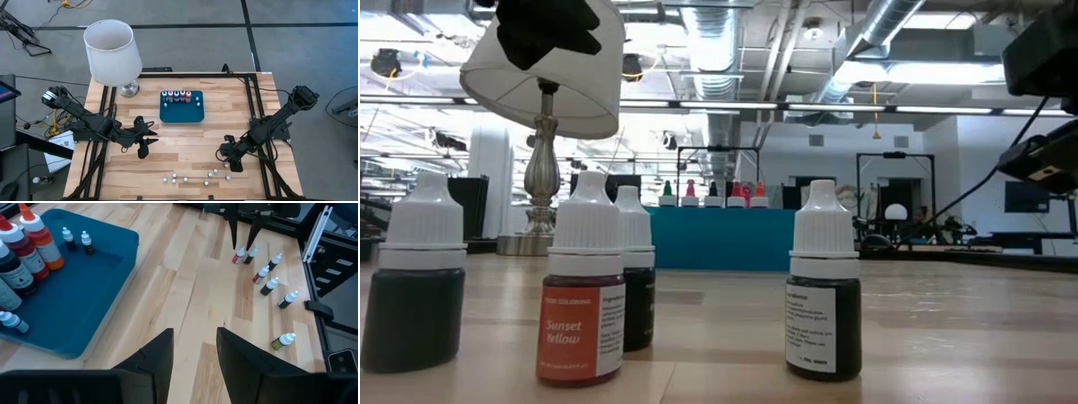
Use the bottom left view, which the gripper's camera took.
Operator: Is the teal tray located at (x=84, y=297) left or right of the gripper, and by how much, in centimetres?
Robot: left: 18.6 cm
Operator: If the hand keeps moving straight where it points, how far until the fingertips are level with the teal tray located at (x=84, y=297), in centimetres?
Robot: approximately 21.6 cm
